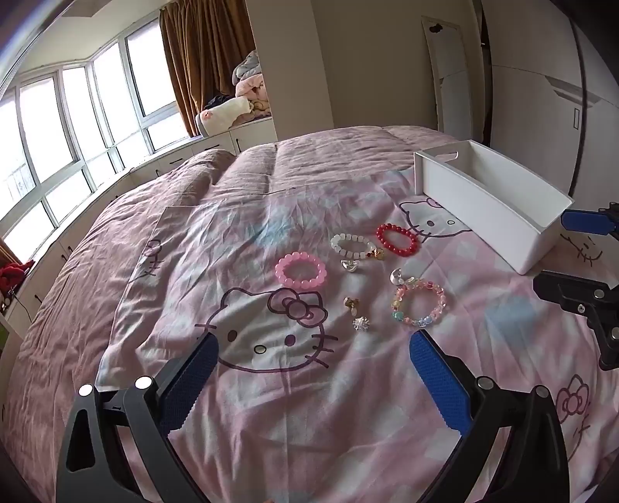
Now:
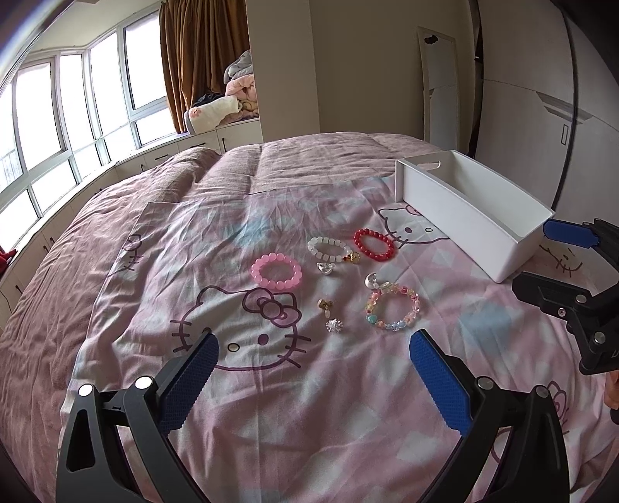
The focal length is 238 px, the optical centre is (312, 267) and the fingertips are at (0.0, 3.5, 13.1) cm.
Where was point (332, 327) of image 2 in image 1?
[359, 325]
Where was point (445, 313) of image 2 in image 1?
[471, 307]
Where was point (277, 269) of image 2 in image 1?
[301, 269]
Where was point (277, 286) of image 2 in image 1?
[302, 286]
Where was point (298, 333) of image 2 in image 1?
[325, 332]
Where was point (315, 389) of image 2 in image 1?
[344, 389]
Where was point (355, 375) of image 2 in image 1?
[383, 374]
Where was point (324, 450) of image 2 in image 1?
[353, 450]
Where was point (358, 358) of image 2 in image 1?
[386, 356]
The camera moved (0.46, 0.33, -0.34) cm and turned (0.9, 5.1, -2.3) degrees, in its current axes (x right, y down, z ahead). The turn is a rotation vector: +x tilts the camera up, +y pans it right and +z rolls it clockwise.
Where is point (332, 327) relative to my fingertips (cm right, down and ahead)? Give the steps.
In image 1: (359, 325)
Lens distortion: small
With the camera's turn undone = (359, 325) rotated by (-0.9, -5.1, 2.3) degrees = (335, 330)
Parallax in x = 335 - 332 = 3 px, too small to triangulate
Estimated depth: about 28.7 cm
Right of the camera: about 2.5 cm
Down from the camera: about 7.5 cm
Offset = (right, down, depth) - fingertips = (2.5, 7.5, 28.7) - (0.0, 3.5, 13.1) = (2.5, 4.0, 15.6) cm
Between the fingers? no
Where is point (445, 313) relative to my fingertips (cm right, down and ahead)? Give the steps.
In image 1: (471, 307)
Lens distortion: too large to triangulate
Estimated depth: about 28.0 cm
Right of the camera: about 17.9 cm
Down from the camera: about 6.2 cm
Offset = (right, down, depth) - fingertips = (17.9, 6.2, 28.0) - (0.0, 3.5, 13.1) = (17.9, 2.7, 14.9) cm
Between the fingers? no
